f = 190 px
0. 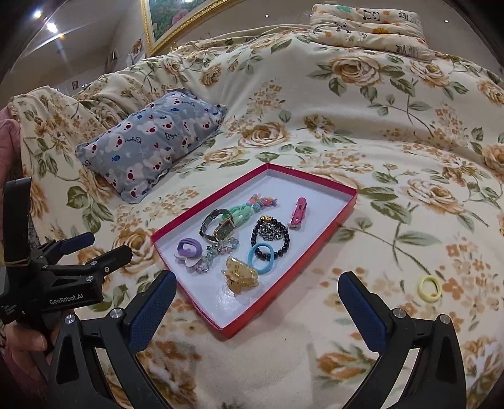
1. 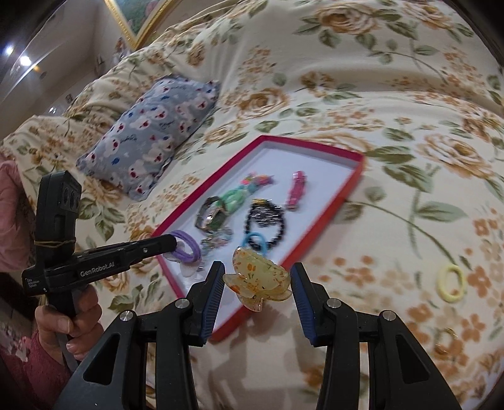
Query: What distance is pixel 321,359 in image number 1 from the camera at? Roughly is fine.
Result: 121 mm.
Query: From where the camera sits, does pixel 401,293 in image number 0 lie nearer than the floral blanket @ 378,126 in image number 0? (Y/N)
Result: Y.
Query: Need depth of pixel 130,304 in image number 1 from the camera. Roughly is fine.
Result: 338 mm.
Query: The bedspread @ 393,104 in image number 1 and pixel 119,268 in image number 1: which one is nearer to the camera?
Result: Pixel 119,268 in image number 1.
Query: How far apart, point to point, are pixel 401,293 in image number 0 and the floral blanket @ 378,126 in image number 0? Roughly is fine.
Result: 501 mm.
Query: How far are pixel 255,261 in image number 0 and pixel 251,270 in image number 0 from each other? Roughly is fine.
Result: 43 mm.
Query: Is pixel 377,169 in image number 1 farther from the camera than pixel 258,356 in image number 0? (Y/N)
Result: Y.
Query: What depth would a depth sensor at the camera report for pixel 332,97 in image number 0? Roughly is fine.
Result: 491 mm.
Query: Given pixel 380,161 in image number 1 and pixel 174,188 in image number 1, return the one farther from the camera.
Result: Pixel 174,188 in image number 1.
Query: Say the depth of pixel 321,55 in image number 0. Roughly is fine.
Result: 440 mm.
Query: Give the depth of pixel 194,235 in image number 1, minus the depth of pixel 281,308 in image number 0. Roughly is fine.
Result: 99 mm.
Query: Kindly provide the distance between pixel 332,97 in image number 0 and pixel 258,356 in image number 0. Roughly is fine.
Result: 653 mm.
